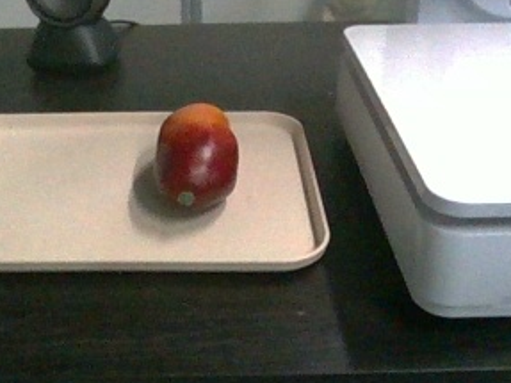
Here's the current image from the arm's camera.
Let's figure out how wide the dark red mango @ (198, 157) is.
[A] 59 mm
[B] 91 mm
[A] 59 mm
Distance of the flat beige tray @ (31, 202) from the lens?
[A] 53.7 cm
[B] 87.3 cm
[A] 53.7 cm
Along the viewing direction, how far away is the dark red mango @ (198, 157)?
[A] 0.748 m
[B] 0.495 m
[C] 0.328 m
[B] 0.495 m
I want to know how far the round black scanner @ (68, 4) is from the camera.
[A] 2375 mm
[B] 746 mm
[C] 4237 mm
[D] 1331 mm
[B] 746 mm
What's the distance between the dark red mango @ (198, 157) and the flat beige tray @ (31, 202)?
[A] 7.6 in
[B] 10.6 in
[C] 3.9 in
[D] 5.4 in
[D] 5.4 in
